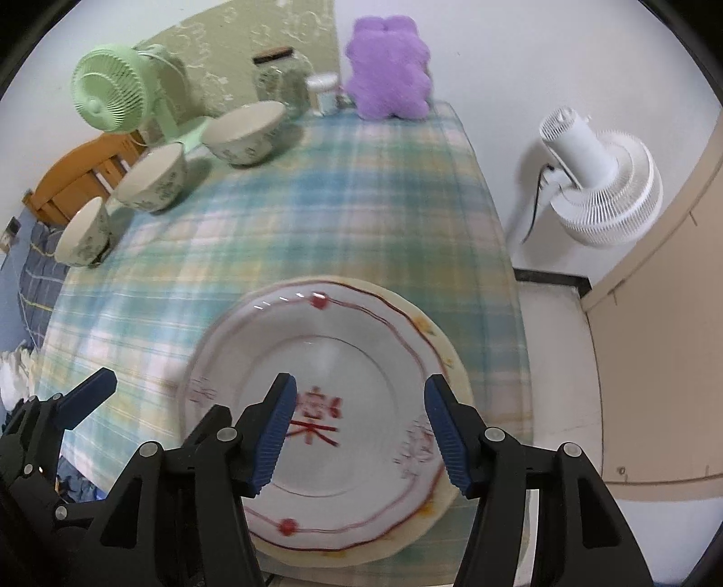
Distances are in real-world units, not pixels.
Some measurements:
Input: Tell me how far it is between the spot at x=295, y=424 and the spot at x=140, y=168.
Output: Roughly 44.3cm.
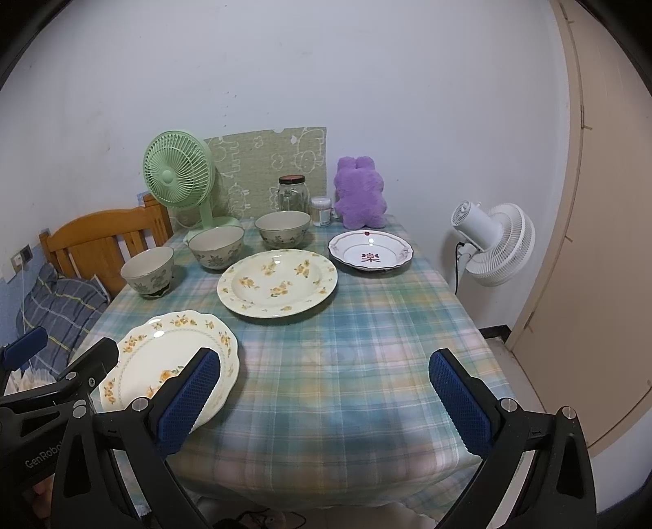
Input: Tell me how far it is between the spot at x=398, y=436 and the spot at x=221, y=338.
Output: Roughly 25.0cm.
